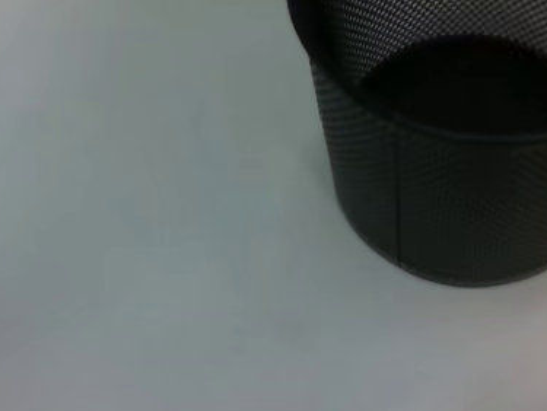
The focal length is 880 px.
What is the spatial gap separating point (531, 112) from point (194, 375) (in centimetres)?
12.5

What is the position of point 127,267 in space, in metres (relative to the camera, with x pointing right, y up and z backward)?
(-0.045, -0.019, -0.269)

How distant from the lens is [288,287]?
26.0 centimetres

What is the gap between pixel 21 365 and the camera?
0.861 feet

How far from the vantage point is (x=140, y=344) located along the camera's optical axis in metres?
0.260

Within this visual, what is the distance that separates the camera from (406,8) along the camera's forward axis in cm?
25.0

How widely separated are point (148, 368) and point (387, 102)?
10.8cm

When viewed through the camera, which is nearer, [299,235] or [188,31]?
[299,235]

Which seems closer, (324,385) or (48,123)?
(324,385)

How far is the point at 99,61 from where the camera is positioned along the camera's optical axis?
0.299 meters

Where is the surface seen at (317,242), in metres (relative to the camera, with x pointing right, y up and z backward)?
(0.013, -0.011, -0.264)

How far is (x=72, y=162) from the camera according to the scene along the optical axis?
286 millimetres

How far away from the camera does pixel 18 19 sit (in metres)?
0.310

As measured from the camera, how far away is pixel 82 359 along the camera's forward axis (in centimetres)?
26.0

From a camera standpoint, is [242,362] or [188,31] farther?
[188,31]

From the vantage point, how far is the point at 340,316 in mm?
254

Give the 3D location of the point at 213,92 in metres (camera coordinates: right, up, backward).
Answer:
(-0.020, 0.037, -0.288)

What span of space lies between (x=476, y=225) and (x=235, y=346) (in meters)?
0.084

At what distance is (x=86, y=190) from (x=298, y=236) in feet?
0.232

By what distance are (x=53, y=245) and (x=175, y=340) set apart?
0.169 ft

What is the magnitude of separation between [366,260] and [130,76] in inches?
4.02
